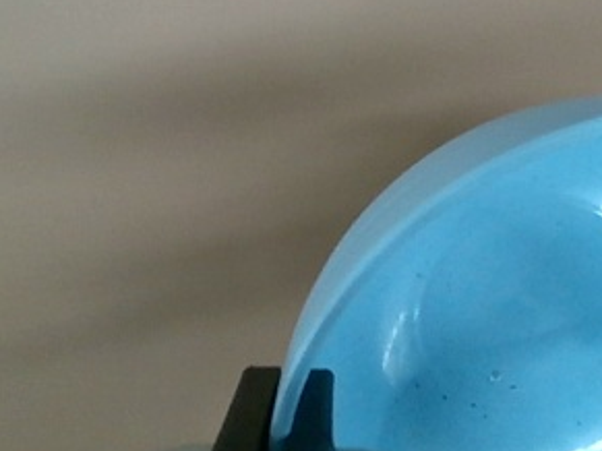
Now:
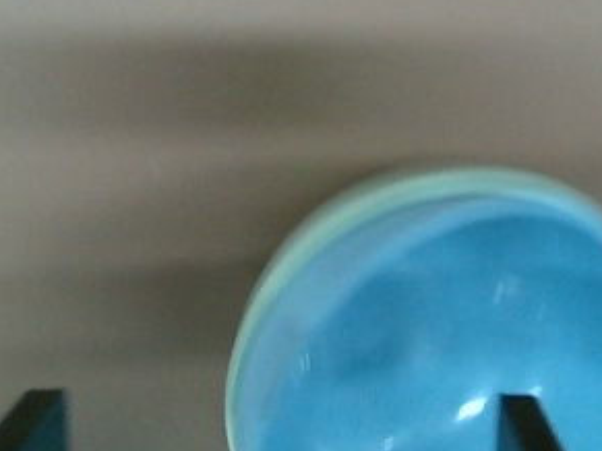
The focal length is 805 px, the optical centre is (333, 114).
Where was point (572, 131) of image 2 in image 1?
out of view
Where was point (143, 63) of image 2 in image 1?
out of view
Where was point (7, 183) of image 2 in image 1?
out of view
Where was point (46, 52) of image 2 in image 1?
out of view
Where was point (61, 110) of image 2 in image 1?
out of view
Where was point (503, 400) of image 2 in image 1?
on the gripper
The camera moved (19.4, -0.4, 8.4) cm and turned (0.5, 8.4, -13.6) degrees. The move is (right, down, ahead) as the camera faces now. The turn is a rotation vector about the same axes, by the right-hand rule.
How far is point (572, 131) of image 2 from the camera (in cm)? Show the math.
In image 1: out of view, so can't triangulate
Estimated depth ≈ 28.2 cm
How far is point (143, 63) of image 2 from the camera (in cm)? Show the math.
In image 1: out of view, so can't triangulate
Estimated depth ≈ 24.9 cm
